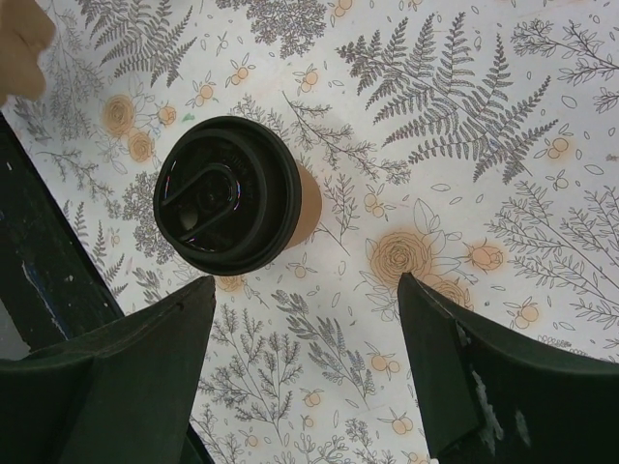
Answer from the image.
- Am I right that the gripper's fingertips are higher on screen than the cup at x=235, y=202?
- no
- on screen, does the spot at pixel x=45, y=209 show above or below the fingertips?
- above
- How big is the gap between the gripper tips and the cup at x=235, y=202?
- 6.9 centimetres
